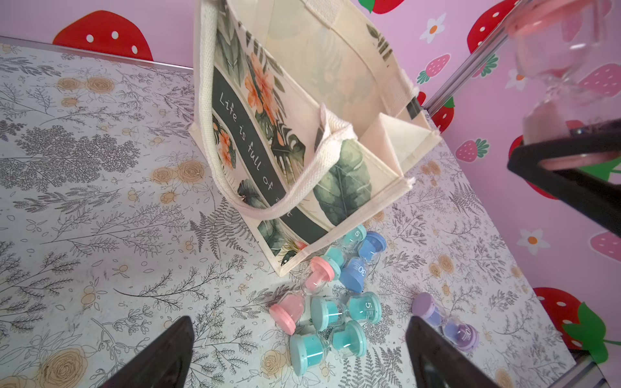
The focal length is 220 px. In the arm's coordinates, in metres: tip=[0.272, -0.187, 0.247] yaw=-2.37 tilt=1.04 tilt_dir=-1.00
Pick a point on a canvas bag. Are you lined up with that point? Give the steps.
Canvas bag: pixel (328, 143)
Where the gripper would land if lowered vertically: (245, 335)
Error right in the image ≈ 0.018 m
Error up in the image ≈ 0.101 m
Image right, in the arm's axes = (cos(yaw), sin(yaw)) = (cos(-2.37), sin(-2.37)) = (-0.717, -0.697)
Image up, in the arm's axes = (-sin(yaw), cos(yaw)) = (0.697, -0.717)
Move = error right × image right + error up × image up = 0.018 × (-0.717, -0.697) + 0.101 × (0.697, -0.717) = (0.057, -0.085) m
Target = tip + move = (0.272, -0.187) + (0.057, -0.085) = (0.329, -0.272) m
Length of the move = √(0.057² + (-0.085)²) = 0.102 m
Lined up (within 0.02 m)? 0.102 ≥ 0.02, so no
